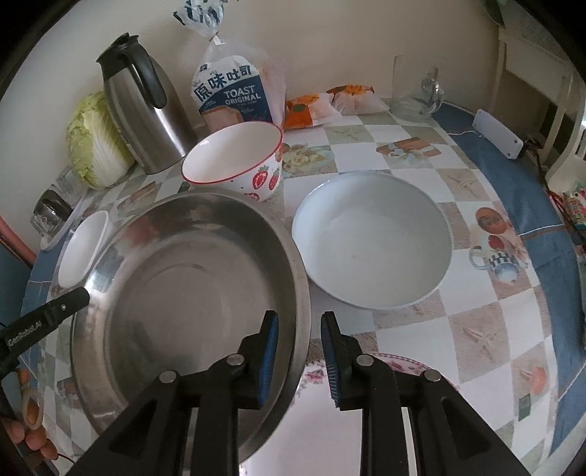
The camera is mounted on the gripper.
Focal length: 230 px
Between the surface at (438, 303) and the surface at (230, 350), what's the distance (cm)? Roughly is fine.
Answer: 17 centimeters
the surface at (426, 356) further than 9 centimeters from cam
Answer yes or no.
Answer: yes
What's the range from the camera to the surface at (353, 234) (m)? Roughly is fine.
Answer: 0.18 meters
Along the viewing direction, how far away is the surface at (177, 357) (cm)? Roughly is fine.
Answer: 14 centimeters
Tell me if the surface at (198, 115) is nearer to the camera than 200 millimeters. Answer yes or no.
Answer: no
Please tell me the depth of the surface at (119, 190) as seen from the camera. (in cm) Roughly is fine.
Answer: 34 centimeters
